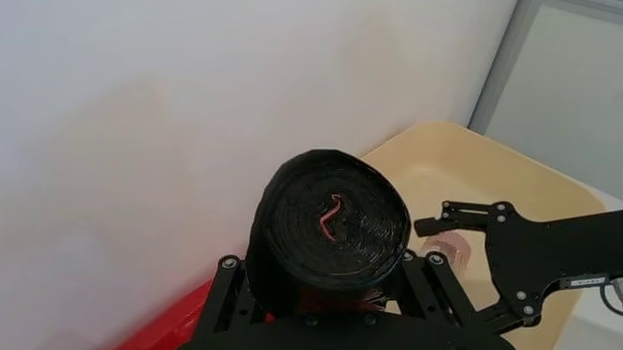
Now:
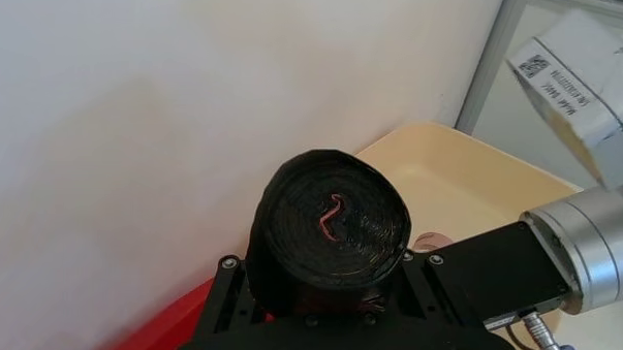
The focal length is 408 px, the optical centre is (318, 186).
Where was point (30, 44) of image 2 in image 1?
[66, 41]
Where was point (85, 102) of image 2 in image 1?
[114, 96]
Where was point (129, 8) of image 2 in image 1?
[156, 8]
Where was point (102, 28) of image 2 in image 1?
[131, 26]
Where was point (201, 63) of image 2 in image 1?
[222, 60]
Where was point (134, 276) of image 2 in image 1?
[155, 265]
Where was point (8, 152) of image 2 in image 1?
[44, 142]
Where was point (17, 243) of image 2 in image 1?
[48, 229]
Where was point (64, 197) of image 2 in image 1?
[92, 187]
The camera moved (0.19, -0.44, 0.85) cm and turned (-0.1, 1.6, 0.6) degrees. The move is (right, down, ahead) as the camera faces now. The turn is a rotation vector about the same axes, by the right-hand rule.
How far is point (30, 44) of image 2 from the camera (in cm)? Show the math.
Same point in image 1: (66, 41)
Lens distortion: small
Corrected for the turn = (66, 41) rotated by (0.1, -1.6, -0.6) degrees = (48, 40)
Disparity in x = 48 − 30 = 18 px
Pixels from centre = 48 − 318 = -270 px
Depth = (focal length × move right − pixels from centre × move ahead) ÷ disparity = (408 × 0.19 − (-270) × 0.85) ÷ 18 = (77.52 − (-229.5)) ÷ 18 = 307.02 ÷ 18 = 17.1 cm
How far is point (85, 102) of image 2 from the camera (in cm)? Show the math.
Same point in image 1: (114, 96)
Lens distortion: small
Corrected for the turn = (114, 96) rotated by (0.1, -1.6, -0.6) degrees = (99, 96)
Disparity in x = 99 − 85 = 14 px
Pixels from centre = 99 − 318 = -219 px
Depth = (focal length × move right − pixels from centre × move ahead) ÷ disparity = (408 × 0.19 − (-219) × 0.85) ÷ 14 = (77.52 − (-186.15)) ÷ 14 = 263.67 ÷ 14 = 18.8 cm
